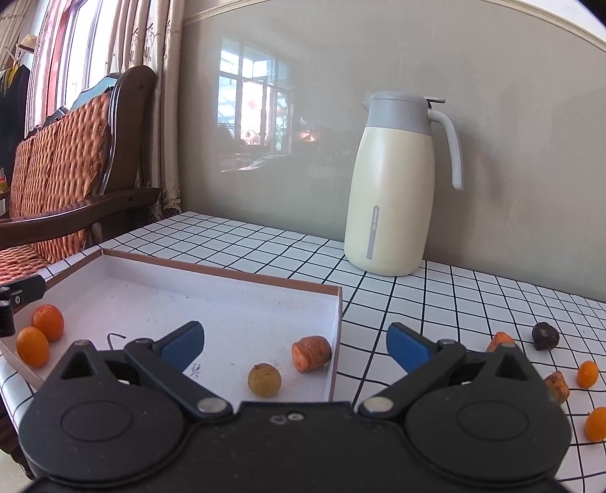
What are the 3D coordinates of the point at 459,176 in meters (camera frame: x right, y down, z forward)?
(0.226, -0.114, 0.340)

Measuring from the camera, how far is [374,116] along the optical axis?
365 mm

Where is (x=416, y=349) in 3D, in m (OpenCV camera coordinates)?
(0.046, 0.036, 0.101)

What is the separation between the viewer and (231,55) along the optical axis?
1.762 ft

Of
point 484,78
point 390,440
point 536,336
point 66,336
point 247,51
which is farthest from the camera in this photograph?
point 247,51

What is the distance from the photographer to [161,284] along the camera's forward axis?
330 millimetres

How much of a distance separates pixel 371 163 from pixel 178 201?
21.83 inches

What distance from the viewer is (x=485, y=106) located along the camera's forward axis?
37.3 cm

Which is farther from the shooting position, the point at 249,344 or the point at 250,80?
the point at 250,80

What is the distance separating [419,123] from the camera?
0.34 metres

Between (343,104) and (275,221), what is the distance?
29.8 centimetres

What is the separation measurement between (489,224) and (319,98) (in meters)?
0.41

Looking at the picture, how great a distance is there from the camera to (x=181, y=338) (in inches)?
3.97

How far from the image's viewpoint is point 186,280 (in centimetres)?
32.0

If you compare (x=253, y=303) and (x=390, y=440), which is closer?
(x=390, y=440)

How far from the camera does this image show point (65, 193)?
2.006 ft

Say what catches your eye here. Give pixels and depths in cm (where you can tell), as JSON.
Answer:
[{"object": "yellowish round fruit", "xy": [264, 380], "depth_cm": 20.3}, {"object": "orange carrot-like chunk", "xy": [311, 352], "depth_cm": 22.6}, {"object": "dark round fruit", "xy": [545, 335]}, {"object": "shallow white cardboard tray", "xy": [227, 274], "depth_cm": 30.9}]

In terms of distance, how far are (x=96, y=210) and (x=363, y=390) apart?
599 millimetres
